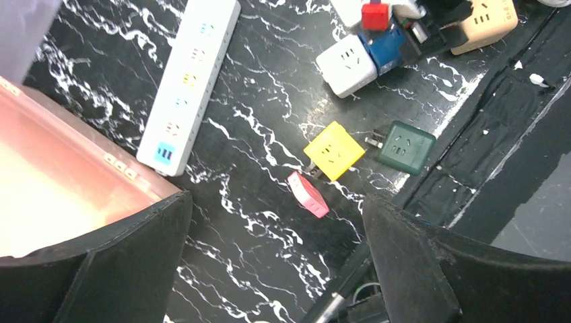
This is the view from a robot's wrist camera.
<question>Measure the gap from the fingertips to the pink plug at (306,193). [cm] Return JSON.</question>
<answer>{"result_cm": 23.7}</answer>
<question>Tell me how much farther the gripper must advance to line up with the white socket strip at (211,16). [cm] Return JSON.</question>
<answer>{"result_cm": 38.6}</answer>
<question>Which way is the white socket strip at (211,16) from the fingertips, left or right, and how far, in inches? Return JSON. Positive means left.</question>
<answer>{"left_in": 4.2}</answer>
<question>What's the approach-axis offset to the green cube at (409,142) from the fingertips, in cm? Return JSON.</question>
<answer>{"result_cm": 17.4}</answer>
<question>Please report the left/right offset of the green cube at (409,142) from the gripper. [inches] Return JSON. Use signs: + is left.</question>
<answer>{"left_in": -6.6}</answer>
